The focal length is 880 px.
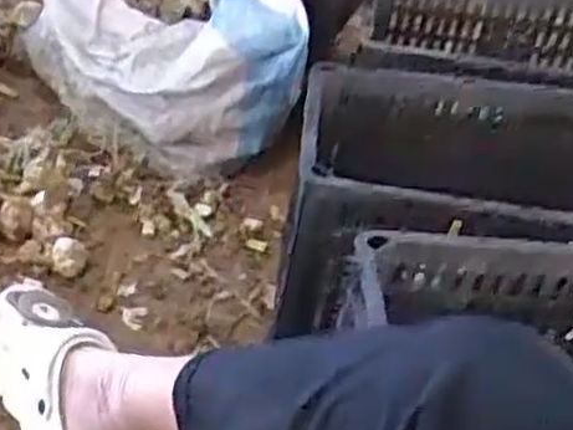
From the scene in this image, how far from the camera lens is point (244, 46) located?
1229 mm

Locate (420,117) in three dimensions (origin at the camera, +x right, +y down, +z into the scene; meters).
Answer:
(0.154, -0.115, 1.131)

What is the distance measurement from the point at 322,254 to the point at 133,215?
0.372m

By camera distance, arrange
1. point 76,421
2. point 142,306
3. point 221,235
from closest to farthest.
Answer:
point 76,421, point 142,306, point 221,235

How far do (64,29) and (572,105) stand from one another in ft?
2.429

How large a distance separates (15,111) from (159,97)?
40.6 cm

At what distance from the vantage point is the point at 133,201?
1.253 m

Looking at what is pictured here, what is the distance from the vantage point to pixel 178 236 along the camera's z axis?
1201 mm

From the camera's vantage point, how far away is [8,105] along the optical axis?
5.120ft

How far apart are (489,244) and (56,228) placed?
578mm

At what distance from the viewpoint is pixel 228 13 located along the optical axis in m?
1.189

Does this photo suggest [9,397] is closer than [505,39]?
Yes

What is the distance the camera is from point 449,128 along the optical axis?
1.159m

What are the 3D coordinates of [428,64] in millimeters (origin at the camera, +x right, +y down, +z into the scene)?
(171, -189, 1203)

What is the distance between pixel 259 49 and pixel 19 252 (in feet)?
1.427

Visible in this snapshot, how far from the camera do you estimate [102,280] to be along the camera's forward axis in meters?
1.083

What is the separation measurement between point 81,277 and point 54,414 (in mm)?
338

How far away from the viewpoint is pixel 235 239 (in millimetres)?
1206

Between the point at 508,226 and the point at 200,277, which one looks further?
the point at 200,277

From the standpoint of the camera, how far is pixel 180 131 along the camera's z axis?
4.296 ft

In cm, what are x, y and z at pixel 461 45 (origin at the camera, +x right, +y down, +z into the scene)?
(25.5, -25.5, 145.5)

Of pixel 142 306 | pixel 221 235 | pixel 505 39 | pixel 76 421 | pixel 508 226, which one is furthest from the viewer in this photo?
pixel 505 39

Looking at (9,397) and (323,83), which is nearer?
(9,397)
